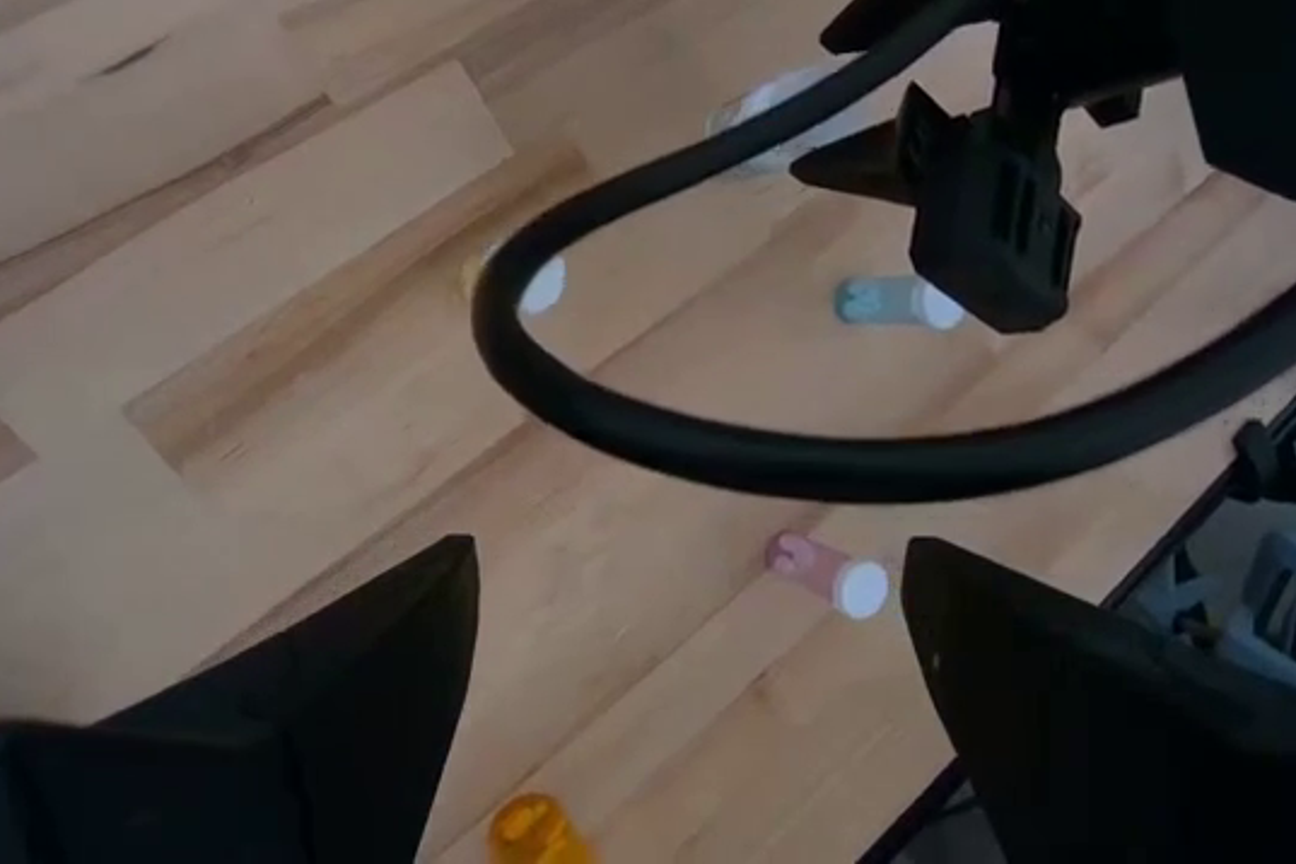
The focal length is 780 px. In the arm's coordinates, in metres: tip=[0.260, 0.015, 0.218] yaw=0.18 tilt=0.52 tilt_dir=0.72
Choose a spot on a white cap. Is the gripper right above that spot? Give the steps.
White cap: at (862, 575)
Going straight down, the gripper lands at: (408, 438)
Error right in the picture ≈ 0.182 m
Error up in the picture ≈ -0.065 m
Picture right, in the arm's axes = (cos(yaw), sin(yaw)) = (cos(0.18), sin(0.18)) = (0.984, 0.179)
Picture up, in the arm's axes = (-sin(yaw), cos(yaw)) = (-0.179, 0.984)
Move = error right × picture right + error up × picture up = 0.182 × (0.984, 0.179) + (-0.065) × (-0.179, 0.984) = (0.191, -0.031) m
Goal = tip + move = (0.260, 0.015) + (0.191, -0.031) = (0.451, -0.016) m
Length of the move = √(0.191² + (-0.031)²) = 0.193 m
Lined up (within 0.02 m)? 0.193 ≥ 0.02, so no
